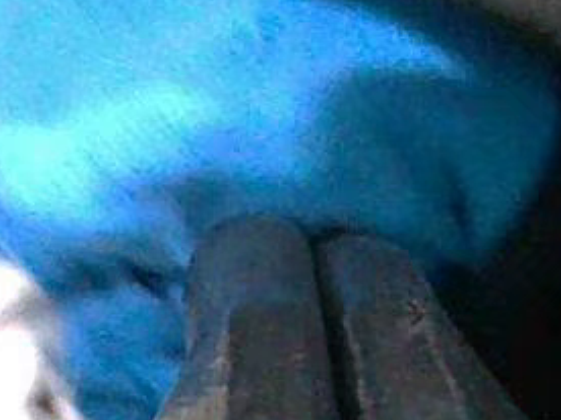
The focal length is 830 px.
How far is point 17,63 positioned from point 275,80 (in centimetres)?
3.6

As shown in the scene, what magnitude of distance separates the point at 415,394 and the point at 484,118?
39 millimetres

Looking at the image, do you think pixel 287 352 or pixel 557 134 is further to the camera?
pixel 557 134

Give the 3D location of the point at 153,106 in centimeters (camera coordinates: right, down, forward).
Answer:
(-1.4, -1.1, 9.0)

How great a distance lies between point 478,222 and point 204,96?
35 mm

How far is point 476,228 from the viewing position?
0.098 metres

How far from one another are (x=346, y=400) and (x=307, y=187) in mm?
32

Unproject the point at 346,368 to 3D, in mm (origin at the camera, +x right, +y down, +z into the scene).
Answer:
(5, 13, 69)

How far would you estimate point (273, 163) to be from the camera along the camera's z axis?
91 millimetres

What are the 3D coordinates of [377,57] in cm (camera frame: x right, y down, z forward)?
(1.0, -1.6, 8.8)

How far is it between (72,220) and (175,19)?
0.026 m

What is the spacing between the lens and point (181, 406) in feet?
0.209

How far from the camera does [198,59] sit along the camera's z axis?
8.9cm

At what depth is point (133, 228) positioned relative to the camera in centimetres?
9.6

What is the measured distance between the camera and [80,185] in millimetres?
93

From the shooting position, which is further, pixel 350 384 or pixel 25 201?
pixel 25 201

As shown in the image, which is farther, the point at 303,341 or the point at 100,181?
the point at 100,181

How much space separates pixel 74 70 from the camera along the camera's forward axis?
9.8 centimetres

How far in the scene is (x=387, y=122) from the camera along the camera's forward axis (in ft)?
0.300

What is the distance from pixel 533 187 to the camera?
0.098 metres

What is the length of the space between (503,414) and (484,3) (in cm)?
3.7
